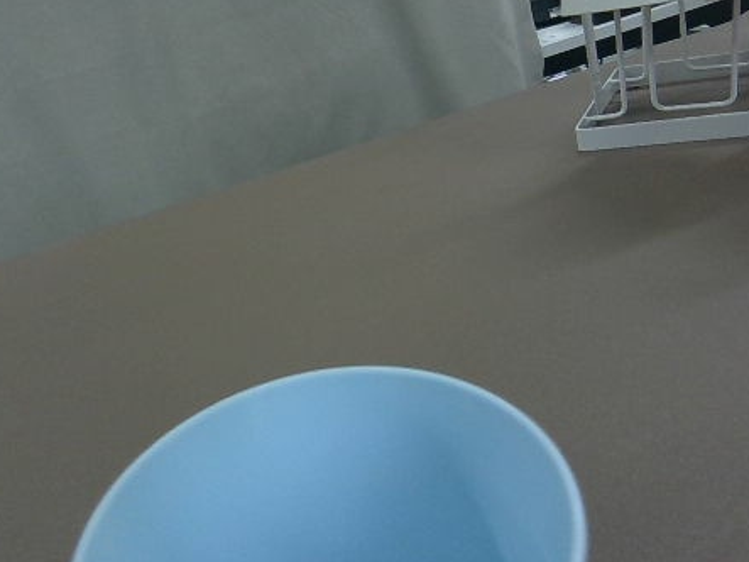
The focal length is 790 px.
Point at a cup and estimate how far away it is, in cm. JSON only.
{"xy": [359, 496], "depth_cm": 16.9}
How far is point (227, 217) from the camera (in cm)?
54.5
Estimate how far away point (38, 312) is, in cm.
47.6
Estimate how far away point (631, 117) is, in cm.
48.3
